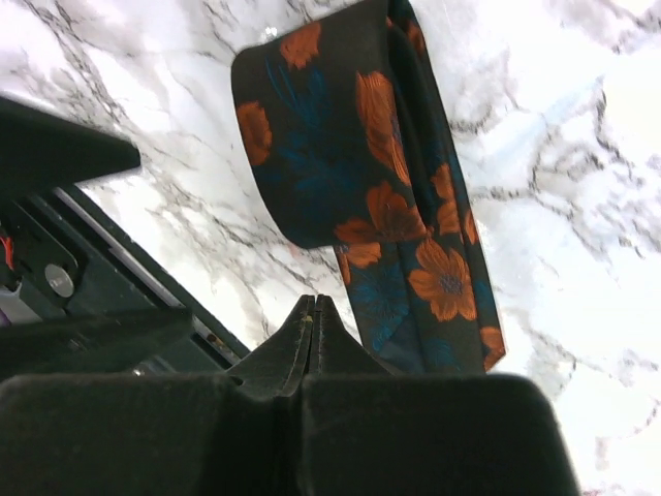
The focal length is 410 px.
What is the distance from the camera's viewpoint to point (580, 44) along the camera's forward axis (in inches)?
5.91

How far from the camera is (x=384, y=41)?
0.131 metres

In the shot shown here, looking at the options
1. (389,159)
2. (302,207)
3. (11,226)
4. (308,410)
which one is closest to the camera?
(308,410)

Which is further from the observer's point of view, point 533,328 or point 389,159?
point 533,328

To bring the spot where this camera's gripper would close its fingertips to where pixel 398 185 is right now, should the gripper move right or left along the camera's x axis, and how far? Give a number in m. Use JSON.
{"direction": "right", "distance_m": 0.029}

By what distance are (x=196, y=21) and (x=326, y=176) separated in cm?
12.2

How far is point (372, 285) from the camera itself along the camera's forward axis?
0.218 m

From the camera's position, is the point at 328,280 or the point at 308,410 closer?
the point at 308,410

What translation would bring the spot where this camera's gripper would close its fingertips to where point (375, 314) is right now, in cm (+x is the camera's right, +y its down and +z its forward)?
(2.9, 1.6, 7.6)

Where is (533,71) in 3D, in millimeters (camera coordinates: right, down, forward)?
(79, -71, 159)

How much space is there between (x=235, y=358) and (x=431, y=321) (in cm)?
15.7

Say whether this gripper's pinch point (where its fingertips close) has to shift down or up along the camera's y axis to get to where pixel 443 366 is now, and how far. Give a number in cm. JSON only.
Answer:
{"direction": "down", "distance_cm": 4.2}

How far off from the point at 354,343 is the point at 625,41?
14.8cm

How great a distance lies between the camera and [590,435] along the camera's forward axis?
0.214m

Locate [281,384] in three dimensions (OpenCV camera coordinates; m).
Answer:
(-0.009, 0.024, 0.071)

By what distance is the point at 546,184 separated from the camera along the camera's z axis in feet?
0.570

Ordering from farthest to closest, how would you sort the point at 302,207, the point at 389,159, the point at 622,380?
the point at 622,380 → the point at 302,207 → the point at 389,159

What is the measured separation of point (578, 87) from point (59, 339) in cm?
18.7

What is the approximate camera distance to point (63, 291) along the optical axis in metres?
0.339

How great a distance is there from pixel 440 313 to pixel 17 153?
7.14 inches

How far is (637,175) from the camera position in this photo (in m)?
0.160

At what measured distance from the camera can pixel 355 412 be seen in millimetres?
32

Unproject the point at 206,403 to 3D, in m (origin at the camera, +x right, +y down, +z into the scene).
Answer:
(-0.010, 0.013, 0.033)

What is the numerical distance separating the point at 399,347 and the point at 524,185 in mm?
108

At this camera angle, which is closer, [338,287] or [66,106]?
[338,287]

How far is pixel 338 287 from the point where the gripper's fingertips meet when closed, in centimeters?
8.8

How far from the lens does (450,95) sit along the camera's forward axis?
0.174 metres
